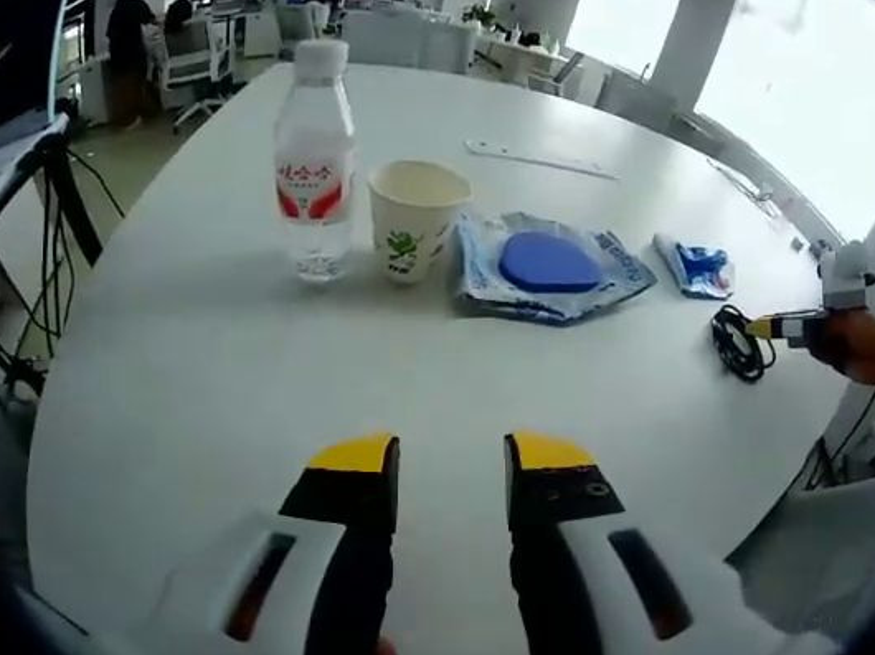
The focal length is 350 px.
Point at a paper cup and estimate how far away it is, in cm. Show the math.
Pixel: (426, 183)
Endpoints: (381, 267), (430, 164)
Apparent span = sqrt((430 - 381)^2 + (267 - 164)^2) = 114 px
Physical span ≈ 9.2 cm
Depth = focal length * physical span / apparent span = 350 * 9.2 / 114 = 28.2 cm
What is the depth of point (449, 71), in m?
1.027
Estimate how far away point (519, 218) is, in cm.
35.6
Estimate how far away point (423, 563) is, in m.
0.140
